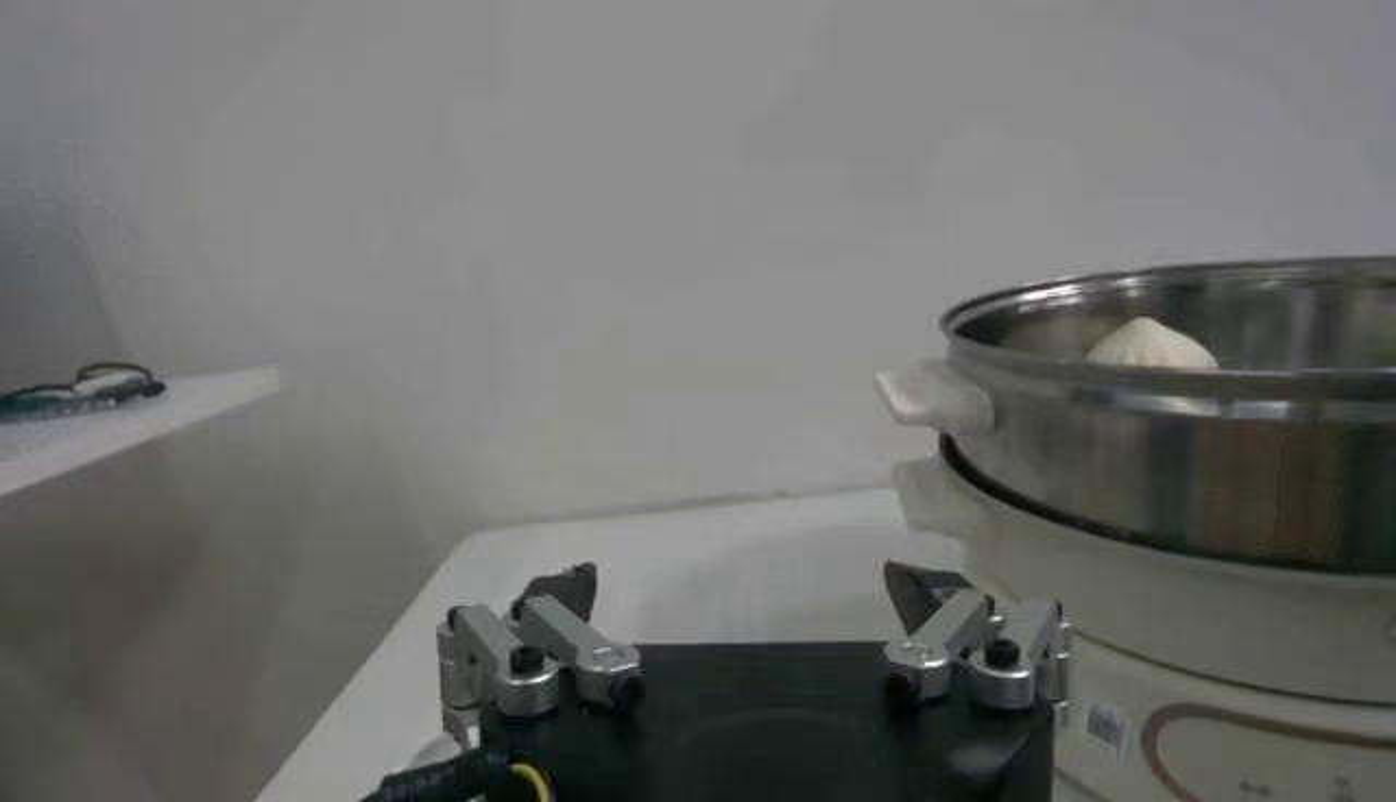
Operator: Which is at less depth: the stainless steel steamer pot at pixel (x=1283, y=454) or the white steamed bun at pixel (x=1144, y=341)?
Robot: The stainless steel steamer pot.
